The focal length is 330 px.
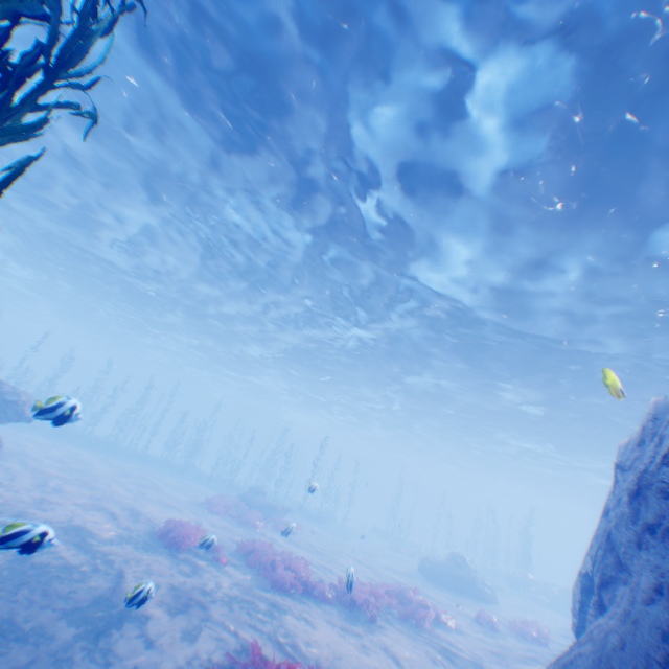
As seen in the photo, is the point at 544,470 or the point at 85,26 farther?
the point at 544,470

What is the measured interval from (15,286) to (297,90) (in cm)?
4869

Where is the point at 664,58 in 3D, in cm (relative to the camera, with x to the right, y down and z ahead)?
(649, -544, 659)

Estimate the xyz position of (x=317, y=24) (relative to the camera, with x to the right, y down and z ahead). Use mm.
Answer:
(-405, -7279, 7855)

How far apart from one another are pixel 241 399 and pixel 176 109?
58.5 metres

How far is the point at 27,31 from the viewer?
33.8ft

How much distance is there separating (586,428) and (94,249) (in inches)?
1465

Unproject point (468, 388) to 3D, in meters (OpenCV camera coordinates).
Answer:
(9.84, 3.94, 24.50)

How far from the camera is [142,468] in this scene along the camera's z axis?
27.3m

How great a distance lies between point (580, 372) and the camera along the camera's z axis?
17.8 m

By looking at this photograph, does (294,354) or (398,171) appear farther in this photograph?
(294,354)

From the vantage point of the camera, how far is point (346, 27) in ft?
25.4

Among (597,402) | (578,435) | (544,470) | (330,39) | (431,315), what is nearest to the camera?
(330,39)

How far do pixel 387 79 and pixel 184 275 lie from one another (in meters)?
18.3

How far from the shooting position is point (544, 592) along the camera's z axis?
30312 millimetres

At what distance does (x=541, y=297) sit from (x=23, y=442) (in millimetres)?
29678

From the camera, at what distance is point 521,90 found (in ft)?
25.5

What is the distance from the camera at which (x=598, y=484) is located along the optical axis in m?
37.4

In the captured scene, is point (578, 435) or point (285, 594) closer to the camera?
point (285, 594)

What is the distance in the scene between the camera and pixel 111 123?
12.6 meters

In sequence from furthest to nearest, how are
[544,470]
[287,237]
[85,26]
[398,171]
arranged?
1. [544,470]
2. [287,237]
3. [398,171]
4. [85,26]

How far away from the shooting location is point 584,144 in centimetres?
834

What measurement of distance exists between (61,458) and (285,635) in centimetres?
1913
